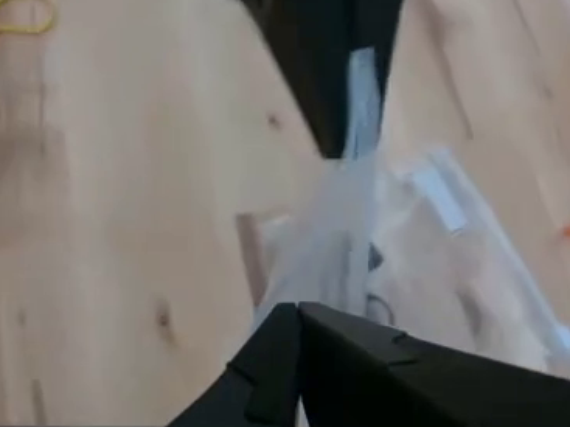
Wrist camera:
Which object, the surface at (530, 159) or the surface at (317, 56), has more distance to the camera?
the surface at (530, 159)

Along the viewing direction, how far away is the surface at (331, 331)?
about 86 mm

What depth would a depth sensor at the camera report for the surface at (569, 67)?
about 410 mm

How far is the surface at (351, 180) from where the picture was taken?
about 120 mm

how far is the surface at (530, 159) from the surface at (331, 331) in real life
about 334 mm

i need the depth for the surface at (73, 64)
about 301 mm

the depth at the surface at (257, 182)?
about 308 mm

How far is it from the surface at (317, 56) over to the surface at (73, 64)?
about 247 mm

